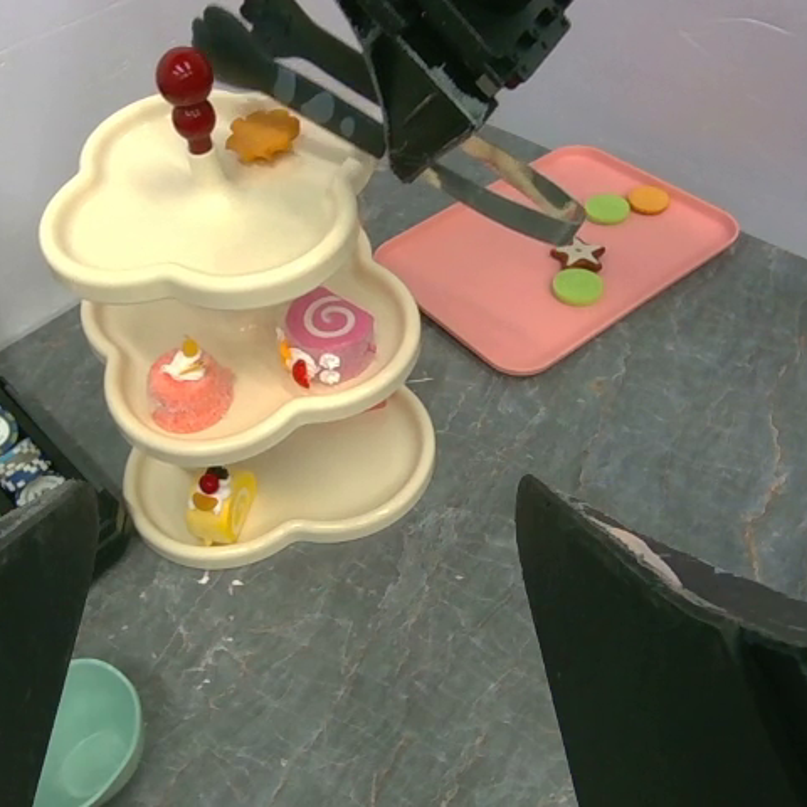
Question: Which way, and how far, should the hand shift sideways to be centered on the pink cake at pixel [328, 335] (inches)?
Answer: Right by 0.5in

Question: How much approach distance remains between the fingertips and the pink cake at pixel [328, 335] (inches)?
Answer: 9.5in

